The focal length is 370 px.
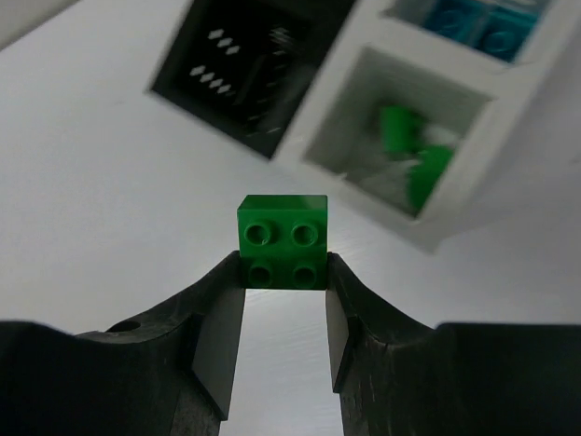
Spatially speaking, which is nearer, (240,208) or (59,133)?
(240,208)

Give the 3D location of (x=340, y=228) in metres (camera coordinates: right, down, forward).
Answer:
(0.046, 0.010, 0.336)

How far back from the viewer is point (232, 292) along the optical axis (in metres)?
0.12

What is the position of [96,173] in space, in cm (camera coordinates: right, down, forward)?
(-23.0, -5.2, 43.6)

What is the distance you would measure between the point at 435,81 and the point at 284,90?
87 millimetres

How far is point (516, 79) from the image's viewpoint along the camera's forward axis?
176 millimetres

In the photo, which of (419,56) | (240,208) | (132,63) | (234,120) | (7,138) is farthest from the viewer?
(7,138)

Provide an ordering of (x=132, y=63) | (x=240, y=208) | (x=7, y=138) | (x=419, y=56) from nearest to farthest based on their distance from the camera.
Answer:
(x=240, y=208) < (x=419, y=56) < (x=132, y=63) < (x=7, y=138)

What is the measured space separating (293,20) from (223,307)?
197mm

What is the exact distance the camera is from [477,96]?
0.19 metres

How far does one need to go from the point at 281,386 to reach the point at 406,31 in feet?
1.04

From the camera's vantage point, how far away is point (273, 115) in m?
0.22

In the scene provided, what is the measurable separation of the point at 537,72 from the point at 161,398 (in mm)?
207

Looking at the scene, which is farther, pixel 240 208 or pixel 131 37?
pixel 131 37

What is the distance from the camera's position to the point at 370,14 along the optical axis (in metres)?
0.20

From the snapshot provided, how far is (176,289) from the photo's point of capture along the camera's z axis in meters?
0.39

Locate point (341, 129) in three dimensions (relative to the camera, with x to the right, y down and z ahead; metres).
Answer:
(0.035, -0.061, 0.250)

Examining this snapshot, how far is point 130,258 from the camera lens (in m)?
0.41

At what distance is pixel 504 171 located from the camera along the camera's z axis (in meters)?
0.29

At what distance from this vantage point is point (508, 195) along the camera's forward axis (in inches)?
11.46

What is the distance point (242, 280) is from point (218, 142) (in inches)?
10.72

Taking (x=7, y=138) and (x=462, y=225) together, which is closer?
(x=462, y=225)

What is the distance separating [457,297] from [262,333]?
0.18 metres
